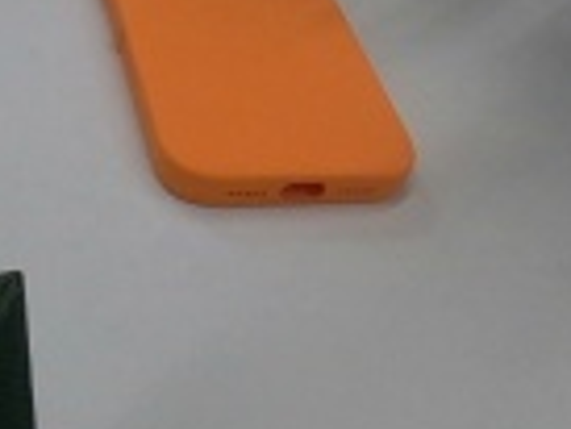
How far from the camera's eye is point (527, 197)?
28.4 cm

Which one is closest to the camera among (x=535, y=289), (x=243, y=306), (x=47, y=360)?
(x=47, y=360)

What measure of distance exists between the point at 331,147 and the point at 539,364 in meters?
0.081

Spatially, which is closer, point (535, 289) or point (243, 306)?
point (243, 306)

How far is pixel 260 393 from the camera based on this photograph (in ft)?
0.669

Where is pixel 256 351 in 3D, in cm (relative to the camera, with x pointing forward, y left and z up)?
(21.2, 0.7, -3.3)

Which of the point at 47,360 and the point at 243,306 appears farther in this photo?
the point at 243,306

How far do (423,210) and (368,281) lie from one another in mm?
36

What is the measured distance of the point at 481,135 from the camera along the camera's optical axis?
0.982ft

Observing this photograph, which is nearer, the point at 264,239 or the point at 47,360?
the point at 47,360

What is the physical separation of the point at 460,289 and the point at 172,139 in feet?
0.285

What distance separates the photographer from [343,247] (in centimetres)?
24.6

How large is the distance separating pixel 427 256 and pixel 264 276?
0.050 metres

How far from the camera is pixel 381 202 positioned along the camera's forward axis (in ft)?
0.862

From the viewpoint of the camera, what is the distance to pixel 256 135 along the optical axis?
0.250 metres

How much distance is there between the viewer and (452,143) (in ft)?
0.960

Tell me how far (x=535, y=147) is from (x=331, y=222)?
0.293ft

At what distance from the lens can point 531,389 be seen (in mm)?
229

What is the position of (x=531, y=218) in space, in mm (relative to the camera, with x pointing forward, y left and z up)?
(277, -74, -2)

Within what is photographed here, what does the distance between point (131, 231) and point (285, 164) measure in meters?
0.046

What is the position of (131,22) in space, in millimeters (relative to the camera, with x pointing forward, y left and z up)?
(270, 45, 55)

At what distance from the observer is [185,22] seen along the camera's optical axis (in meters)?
0.277

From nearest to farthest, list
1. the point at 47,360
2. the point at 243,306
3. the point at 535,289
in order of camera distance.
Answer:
1. the point at 47,360
2. the point at 243,306
3. the point at 535,289
